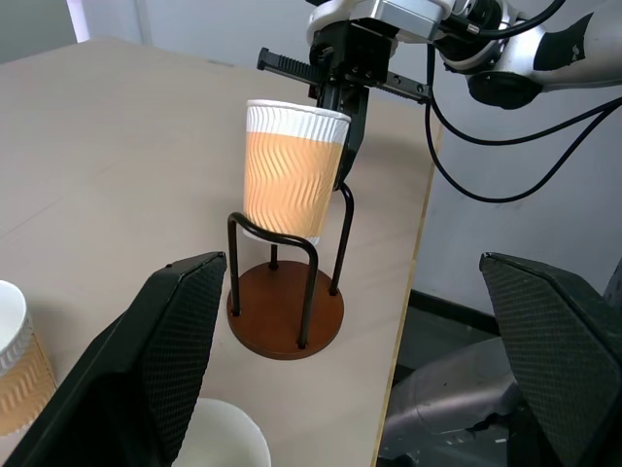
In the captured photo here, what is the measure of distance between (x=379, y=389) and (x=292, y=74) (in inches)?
9.95

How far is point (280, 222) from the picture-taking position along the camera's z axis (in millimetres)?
255

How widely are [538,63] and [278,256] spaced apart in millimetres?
305

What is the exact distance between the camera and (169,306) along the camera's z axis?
0.227 ft

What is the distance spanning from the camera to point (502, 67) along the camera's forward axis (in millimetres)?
358

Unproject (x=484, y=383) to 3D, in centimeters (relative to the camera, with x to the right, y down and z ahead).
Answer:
(19.2, 16.5, 42.2)

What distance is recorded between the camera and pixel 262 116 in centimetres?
23.1

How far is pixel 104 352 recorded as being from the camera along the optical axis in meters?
0.061

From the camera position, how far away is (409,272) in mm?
393

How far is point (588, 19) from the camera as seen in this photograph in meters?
0.319

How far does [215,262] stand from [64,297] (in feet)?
1.006

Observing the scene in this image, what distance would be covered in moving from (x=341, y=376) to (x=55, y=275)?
271 millimetres

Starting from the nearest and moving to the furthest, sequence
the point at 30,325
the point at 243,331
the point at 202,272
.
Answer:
the point at 202,272 → the point at 30,325 → the point at 243,331

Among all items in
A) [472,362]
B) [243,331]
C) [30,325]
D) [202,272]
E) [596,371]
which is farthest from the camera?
[472,362]

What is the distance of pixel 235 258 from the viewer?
292 millimetres

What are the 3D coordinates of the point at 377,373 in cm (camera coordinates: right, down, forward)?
(5.3, 11.1, 30.8)

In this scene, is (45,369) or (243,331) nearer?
(45,369)

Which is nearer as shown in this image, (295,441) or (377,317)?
(295,441)

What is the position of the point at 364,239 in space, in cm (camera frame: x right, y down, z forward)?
(5.9, 0.5, 42.1)

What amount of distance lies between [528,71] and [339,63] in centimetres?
20.8

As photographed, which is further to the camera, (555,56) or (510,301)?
(555,56)

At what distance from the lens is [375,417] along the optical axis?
0.928 feet

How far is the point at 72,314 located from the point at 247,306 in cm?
14.5
